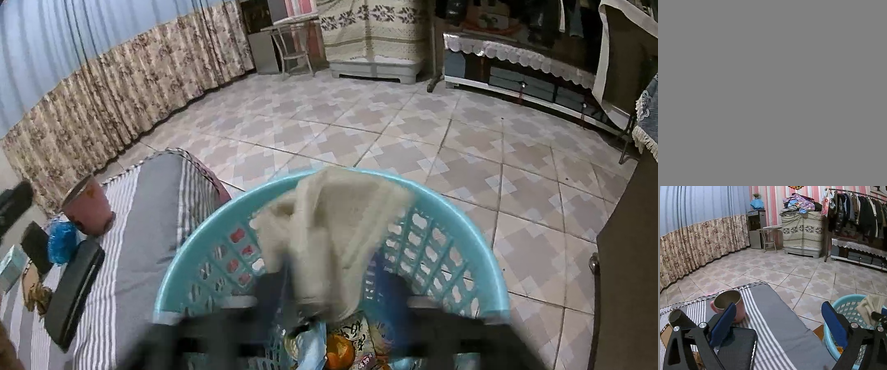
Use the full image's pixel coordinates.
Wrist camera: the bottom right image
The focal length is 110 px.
Prompt: From where the camera sits, does the black case seen at (738,350) lie nearer than the light-blue plastic basket seen at (844,303)?
Response: yes

Prompt: How far away does point (731,269) sit from the point where this was shot?
Response: 1.73 metres

Prompt: How far off is the grey striped cover seen at (787,337) from whoever took this picture?
Response: 0.22 metres

